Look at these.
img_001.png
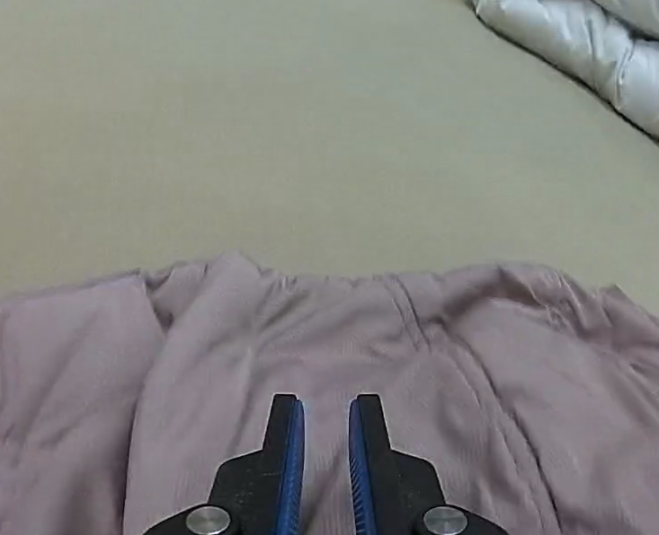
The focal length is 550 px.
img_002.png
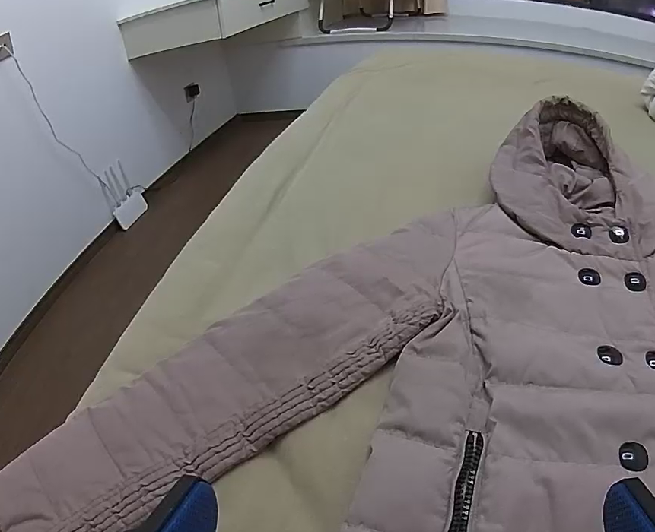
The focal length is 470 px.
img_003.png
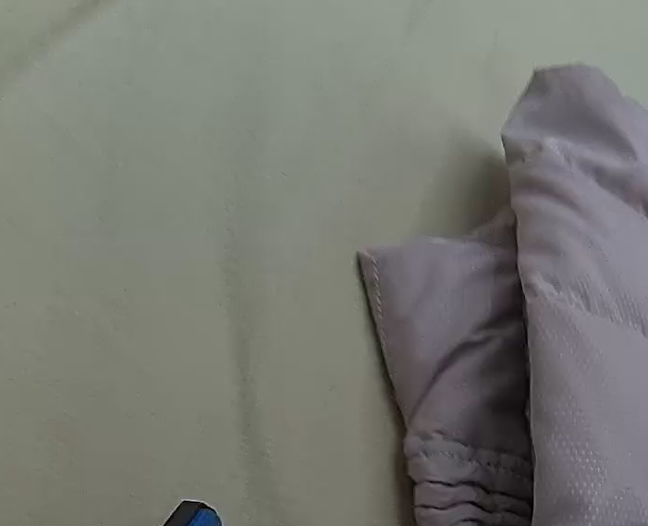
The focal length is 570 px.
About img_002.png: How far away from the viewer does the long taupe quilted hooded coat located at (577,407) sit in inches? Roughly 11.7 inches from the viewpoint.
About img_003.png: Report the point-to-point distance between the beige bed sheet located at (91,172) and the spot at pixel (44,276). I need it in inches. That's roughly 2.0 inches.
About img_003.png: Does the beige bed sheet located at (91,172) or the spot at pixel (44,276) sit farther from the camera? The beige bed sheet located at (91,172), it's more distant.
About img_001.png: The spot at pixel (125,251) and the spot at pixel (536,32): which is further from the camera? Probably the spot at pixel (536,32).
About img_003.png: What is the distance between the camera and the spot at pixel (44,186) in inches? I'd estimate 7.3 inches.
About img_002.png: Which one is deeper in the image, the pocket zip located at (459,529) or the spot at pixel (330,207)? The farther one is the spot at pixel (330,207).
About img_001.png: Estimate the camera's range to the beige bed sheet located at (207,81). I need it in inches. It's roughly 18.3 inches from the lens.
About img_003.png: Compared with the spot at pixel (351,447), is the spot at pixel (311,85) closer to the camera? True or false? false
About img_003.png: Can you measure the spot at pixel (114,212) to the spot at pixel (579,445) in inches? Somewhere around 6.4 inches.
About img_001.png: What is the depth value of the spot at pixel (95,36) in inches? 18.6 inches, roughly.
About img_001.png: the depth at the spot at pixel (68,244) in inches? It's about 11.7 inches away.
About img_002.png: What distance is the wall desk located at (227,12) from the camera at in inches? 60.2 inches or so.
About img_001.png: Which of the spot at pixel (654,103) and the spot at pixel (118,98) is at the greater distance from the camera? Probably the spot at pixel (654,103).
